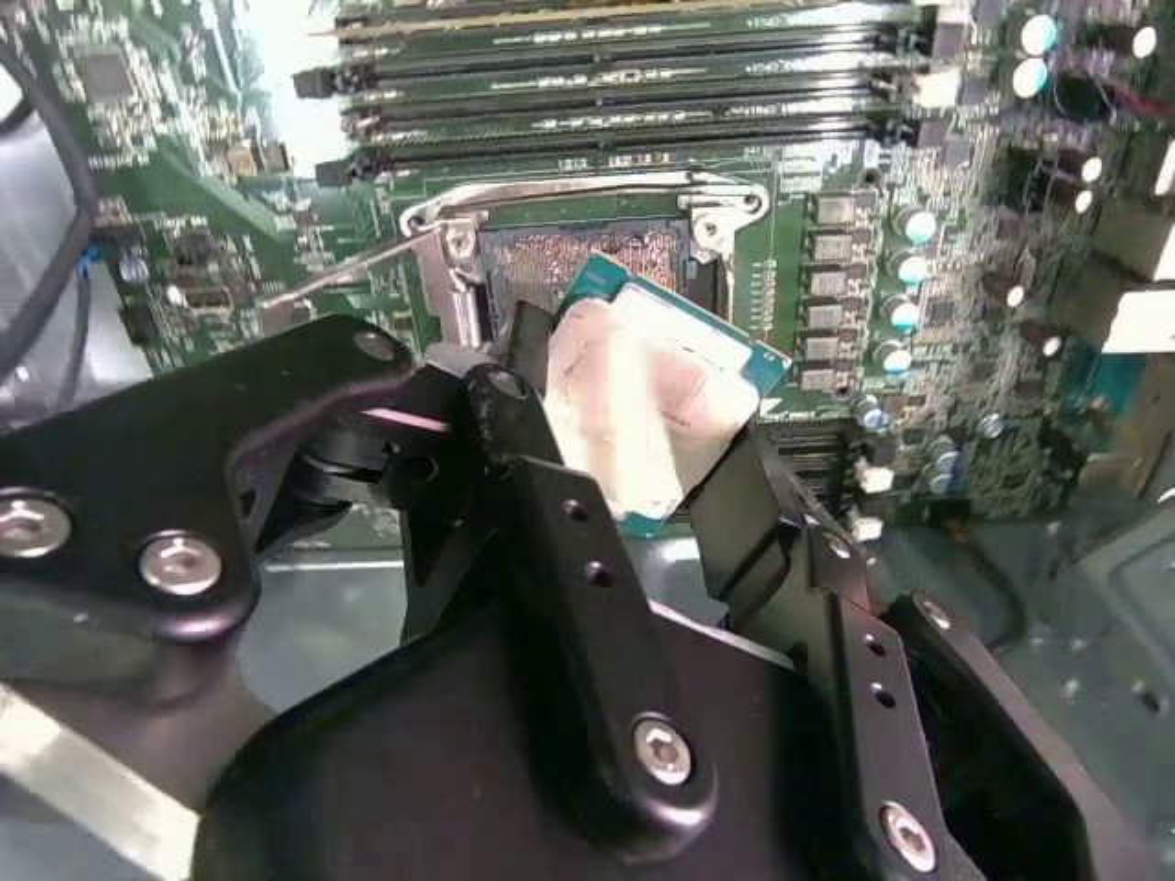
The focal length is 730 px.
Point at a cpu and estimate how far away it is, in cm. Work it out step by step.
Pixel: (650, 404)
Endpoints: (550, 336), (724, 452)
Size in pixels = √((724 − 550)² + (452 − 336)²) = 209 px
True size ≈ 4.2 cm
Depth = focal length × true size / size in pixels = 730 × 4.2 / 209 = 14.7 cm
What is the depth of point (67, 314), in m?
0.237
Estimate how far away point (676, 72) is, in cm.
18.3
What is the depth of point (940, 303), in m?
0.215
